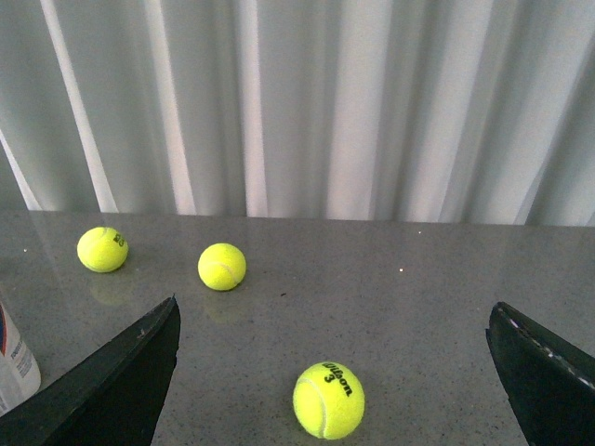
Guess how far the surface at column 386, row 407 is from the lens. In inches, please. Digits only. 14.9
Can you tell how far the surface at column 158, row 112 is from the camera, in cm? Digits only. 64.6
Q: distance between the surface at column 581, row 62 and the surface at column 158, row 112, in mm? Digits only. 688
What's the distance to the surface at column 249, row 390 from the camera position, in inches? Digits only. 15.5
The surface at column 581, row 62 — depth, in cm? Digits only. 56.6
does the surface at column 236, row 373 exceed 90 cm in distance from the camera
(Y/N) N
